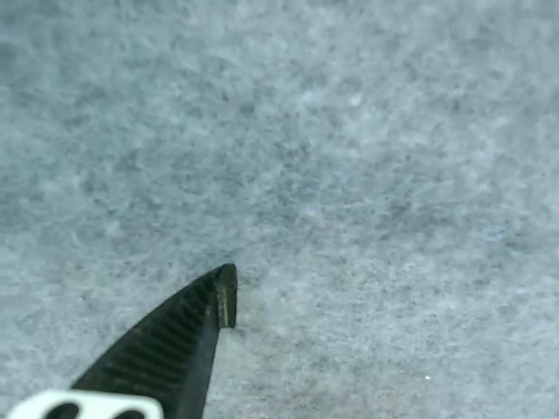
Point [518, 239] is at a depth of 11.8 centimeters.
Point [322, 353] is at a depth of 13.7 centimeters.
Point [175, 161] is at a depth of 10.9 centimeters.
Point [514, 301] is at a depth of 12.7 centimeters.
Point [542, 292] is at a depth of 12.5 centimeters.
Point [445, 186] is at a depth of 11.1 centimeters.
